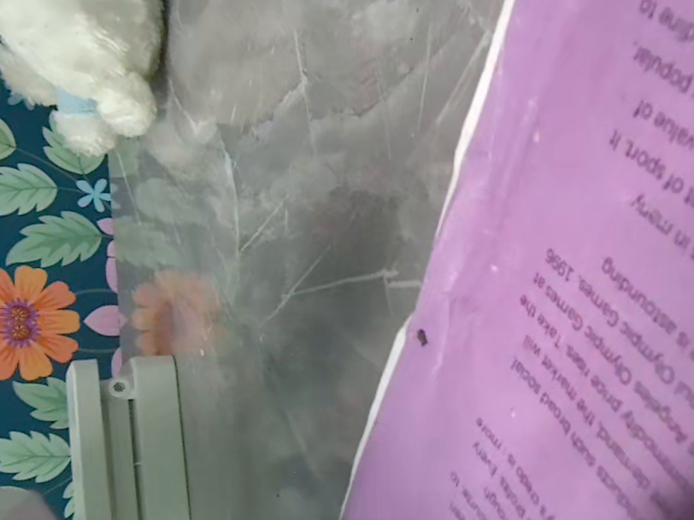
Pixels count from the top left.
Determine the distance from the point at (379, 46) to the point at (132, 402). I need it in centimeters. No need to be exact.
33 centimeters
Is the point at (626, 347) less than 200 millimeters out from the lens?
Yes
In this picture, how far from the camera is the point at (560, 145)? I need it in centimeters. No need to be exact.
12 centimeters
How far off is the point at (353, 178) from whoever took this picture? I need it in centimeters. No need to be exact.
22 centimeters
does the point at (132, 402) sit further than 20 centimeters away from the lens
Yes
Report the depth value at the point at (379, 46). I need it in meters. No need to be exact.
0.20 meters
